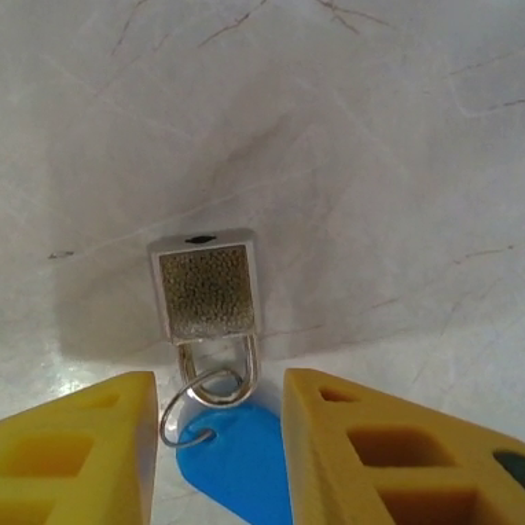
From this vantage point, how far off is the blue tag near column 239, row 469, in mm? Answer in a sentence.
The camera is separated from the blue tag near column 239, row 469 by 105 mm.
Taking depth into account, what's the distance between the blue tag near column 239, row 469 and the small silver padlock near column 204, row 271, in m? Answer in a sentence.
Measured in 3D, the distance from the blue tag near column 239, row 469 to the small silver padlock near column 204, row 271 is 0.043 m.
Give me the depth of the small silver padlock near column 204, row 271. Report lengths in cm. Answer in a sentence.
The z-distance from the camera to the small silver padlock near column 204, row 271 is 9.1 cm.
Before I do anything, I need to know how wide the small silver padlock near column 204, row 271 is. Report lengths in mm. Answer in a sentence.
The small silver padlock near column 204, row 271 measures 16 mm across.
